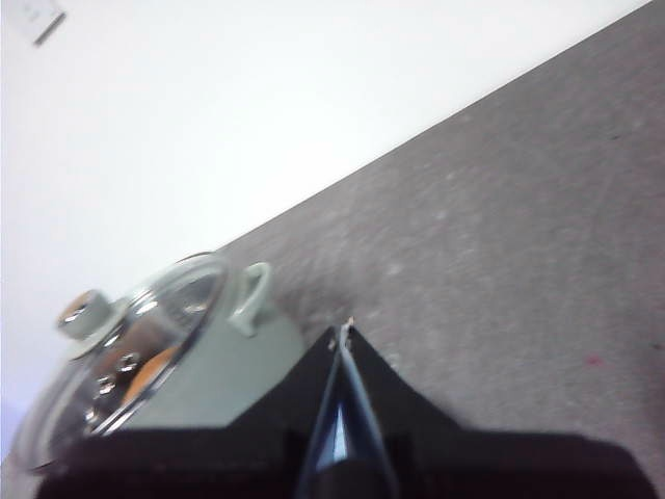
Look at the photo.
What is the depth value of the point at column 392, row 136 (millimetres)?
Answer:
774 mm
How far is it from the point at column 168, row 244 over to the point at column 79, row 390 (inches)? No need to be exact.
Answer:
20 in
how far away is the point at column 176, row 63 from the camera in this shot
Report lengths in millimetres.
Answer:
755 mm
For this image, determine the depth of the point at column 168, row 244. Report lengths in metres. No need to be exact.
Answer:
0.96 m
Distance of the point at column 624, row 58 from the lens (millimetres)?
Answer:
548 mm
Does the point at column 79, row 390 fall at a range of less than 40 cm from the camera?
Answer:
no
